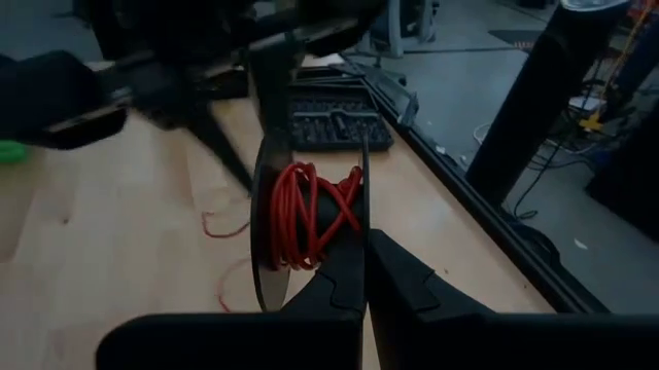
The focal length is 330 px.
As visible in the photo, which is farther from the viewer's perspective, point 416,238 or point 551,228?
point 551,228

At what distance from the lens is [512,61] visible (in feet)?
10.907

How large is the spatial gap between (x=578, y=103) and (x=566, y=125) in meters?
0.172

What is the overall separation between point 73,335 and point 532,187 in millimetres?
2044

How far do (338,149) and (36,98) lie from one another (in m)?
0.408

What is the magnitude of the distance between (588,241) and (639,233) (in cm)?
32.8

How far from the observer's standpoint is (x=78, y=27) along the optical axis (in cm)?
262.3

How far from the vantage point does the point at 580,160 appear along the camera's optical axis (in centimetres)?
207.1

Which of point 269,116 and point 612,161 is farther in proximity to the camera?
point 612,161

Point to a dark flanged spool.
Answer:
[342,231]

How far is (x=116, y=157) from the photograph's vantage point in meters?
0.453

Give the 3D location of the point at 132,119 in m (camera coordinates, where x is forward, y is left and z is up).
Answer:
(0.520, 0.314, 0.104)

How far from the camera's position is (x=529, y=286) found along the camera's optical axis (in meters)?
0.382

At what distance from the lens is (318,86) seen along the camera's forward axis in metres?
0.622

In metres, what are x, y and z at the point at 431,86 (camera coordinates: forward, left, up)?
(2.640, -0.786, 0.788)

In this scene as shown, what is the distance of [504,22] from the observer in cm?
436.4

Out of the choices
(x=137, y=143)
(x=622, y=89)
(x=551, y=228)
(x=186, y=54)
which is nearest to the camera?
(x=186, y=54)

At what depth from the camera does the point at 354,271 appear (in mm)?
74
